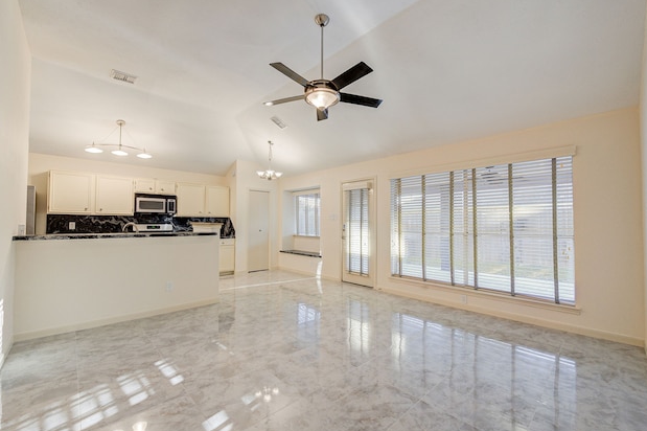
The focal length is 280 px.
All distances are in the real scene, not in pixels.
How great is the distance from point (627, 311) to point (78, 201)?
8.69m

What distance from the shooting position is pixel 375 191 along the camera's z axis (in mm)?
5488

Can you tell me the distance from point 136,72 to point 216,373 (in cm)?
398

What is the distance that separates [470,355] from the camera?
109 inches

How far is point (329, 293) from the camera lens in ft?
17.1

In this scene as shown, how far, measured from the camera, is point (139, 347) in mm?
2932

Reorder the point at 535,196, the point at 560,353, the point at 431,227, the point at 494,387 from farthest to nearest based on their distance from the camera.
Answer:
the point at 431,227 → the point at 535,196 → the point at 560,353 → the point at 494,387

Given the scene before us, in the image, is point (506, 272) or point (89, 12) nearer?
point (89, 12)

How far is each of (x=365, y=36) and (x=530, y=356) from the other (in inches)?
146

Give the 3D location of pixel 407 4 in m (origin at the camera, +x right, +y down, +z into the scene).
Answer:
(0.79, -1.97, 2.65)

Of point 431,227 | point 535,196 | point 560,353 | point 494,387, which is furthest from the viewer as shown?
point 431,227

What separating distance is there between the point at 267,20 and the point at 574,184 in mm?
3949

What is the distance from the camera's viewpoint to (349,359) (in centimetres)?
267

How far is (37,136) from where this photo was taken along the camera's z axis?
5.09 m

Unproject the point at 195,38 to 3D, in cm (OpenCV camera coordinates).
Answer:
(-140, -195, 313)

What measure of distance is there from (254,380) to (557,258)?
3.74m

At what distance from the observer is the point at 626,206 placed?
9.93ft

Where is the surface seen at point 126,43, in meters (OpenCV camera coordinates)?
(-2.24, -1.96, 3.25)

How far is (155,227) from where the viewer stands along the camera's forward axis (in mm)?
6500

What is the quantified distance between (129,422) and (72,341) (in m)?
1.92

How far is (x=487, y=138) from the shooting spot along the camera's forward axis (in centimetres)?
402

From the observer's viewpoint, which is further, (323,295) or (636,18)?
(323,295)

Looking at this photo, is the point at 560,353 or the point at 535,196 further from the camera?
the point at 535,196
